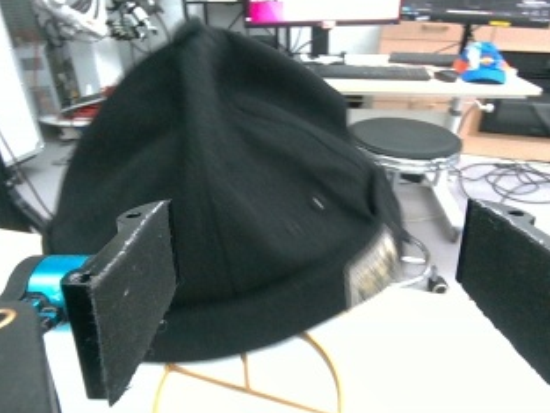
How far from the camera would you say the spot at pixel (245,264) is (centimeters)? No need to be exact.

Around 14 centimeters.

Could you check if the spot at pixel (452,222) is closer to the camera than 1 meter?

No.

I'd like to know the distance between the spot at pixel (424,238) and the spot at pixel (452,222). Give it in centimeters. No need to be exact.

Around 14 centimeters.

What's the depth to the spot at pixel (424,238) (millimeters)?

Around 1620 millimeters.

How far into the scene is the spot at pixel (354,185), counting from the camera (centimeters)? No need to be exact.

Around 17 centimeters.

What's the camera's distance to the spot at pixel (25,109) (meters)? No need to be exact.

Around 2.20 meters.

